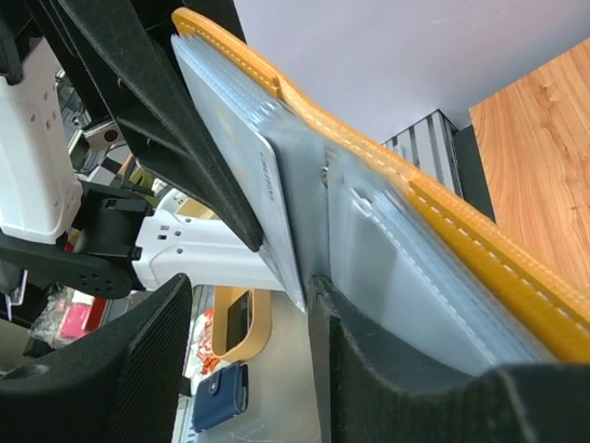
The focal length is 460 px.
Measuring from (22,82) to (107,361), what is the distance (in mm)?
255

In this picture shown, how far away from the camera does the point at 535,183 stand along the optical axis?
0.495 m

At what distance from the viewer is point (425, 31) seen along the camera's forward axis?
58.1cm

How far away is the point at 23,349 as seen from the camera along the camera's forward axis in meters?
3.854

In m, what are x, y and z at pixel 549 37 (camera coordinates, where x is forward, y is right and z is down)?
(0.574, 0.307, -0.222)

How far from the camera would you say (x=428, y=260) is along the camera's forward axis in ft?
0.287

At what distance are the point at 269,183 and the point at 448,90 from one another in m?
0.588

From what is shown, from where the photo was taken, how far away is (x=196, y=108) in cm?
14.7

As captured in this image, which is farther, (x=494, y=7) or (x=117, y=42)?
(x=494, y=7)

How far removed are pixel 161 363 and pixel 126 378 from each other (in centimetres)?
2.6

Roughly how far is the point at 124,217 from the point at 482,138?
43.1 centimetres

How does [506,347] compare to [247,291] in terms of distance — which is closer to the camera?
[506,347]

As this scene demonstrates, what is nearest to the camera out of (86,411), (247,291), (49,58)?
(86,411)

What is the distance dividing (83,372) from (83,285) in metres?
0.384

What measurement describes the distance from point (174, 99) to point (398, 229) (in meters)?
0.088

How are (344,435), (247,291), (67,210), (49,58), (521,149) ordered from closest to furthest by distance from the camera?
1. (344,435)
2. (49,58)
3. (67,210)
4. (521,149)
5. (247,291)

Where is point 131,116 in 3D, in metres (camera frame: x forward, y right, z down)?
(0.174, -0.063, -0.040)

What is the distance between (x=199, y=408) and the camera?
2.261 ft

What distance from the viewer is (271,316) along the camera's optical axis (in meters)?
0.703

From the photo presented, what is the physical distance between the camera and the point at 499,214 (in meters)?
0.507

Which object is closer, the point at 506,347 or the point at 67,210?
the point at 506,347

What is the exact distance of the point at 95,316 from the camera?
135.88 inches

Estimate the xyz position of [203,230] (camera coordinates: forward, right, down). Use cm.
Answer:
(42.2, -8.4, 0.8)
